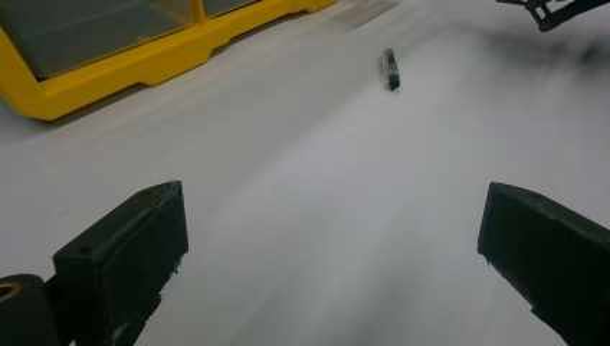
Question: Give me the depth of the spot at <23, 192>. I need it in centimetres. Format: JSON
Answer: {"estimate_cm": 16.2}

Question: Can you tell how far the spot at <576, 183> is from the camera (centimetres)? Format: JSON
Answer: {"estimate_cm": 19.3}

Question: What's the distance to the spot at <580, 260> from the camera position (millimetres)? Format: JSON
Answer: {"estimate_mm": 65}

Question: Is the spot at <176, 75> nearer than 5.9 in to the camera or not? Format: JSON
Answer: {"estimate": false}

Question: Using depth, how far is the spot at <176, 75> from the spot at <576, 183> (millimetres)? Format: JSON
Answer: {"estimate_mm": 283}

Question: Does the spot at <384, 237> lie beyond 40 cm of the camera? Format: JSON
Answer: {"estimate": false}

